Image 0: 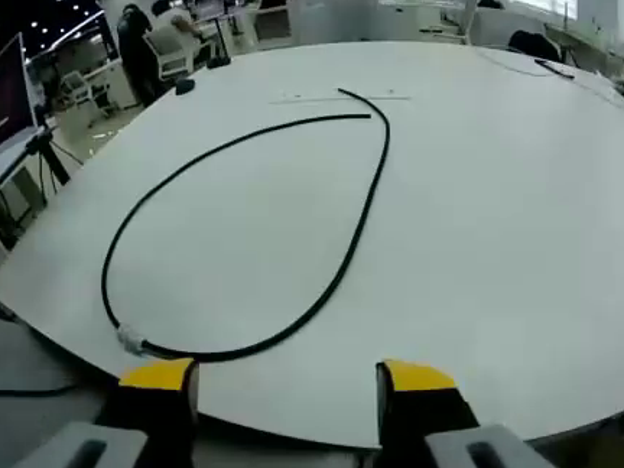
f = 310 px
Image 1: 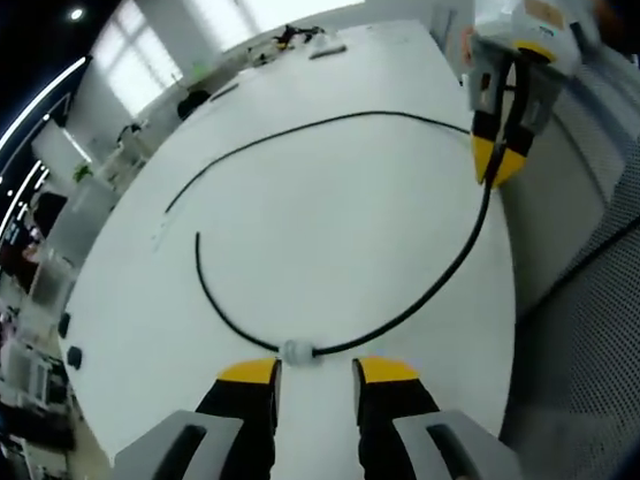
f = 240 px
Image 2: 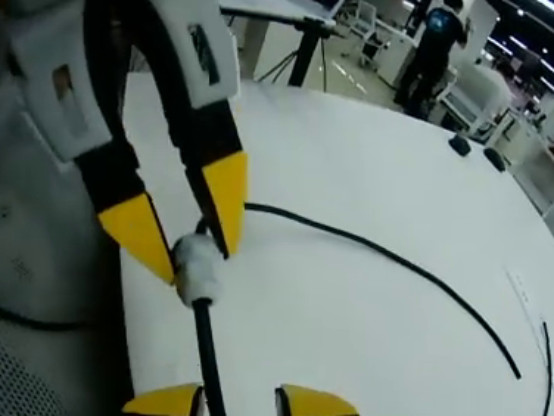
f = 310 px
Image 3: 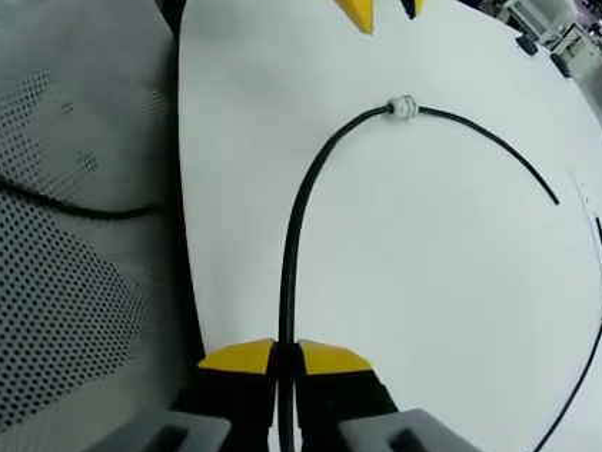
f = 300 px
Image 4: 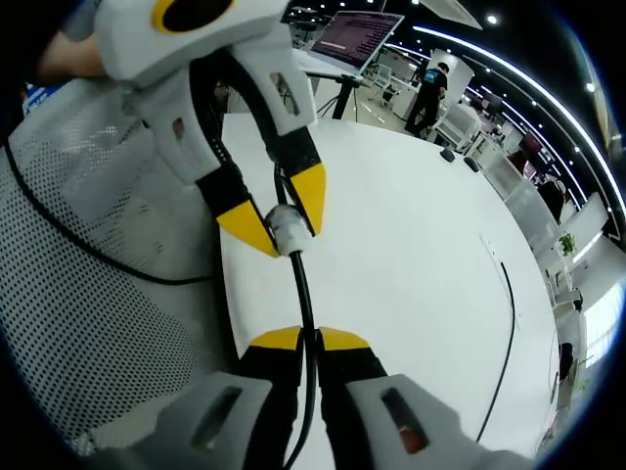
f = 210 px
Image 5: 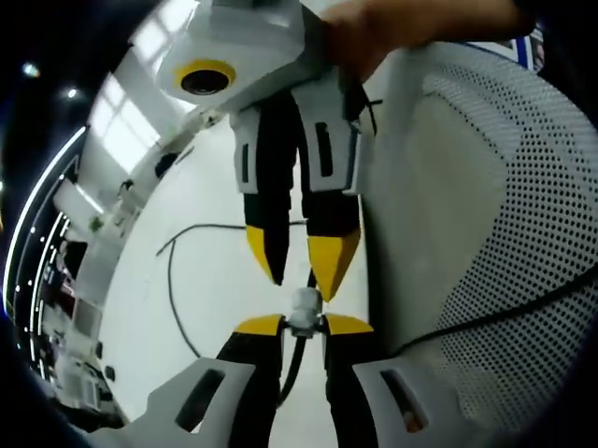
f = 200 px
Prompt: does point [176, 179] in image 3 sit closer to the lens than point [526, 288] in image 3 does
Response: yes

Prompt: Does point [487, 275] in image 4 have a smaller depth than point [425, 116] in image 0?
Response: yes

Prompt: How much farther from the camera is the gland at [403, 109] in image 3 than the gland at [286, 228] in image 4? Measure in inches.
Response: 5.4 inches

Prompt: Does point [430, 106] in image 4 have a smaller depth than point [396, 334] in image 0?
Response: no

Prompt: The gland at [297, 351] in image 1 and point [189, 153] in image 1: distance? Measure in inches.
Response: ~27.0 inches

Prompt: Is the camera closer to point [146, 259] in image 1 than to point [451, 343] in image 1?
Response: no

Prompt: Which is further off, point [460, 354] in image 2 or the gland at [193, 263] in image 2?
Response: point [460, 354] in image 2

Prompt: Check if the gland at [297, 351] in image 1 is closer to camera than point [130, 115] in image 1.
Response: yes

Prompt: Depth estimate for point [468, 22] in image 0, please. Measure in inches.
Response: ~66.8 inches

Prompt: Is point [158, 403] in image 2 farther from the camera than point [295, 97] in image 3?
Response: no

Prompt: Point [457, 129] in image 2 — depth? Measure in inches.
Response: ~103.9 inches

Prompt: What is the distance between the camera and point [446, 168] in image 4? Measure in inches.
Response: ~23.1 inches

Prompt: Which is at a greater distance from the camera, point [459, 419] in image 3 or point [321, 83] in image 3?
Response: point [321, 83] in image 3

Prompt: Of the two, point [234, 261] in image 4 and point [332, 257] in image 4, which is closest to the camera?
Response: point [234, 261] in image 4

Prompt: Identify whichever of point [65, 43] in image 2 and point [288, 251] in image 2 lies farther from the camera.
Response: point [288, 251] in image 2

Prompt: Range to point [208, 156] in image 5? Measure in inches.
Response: ~30.2 inches

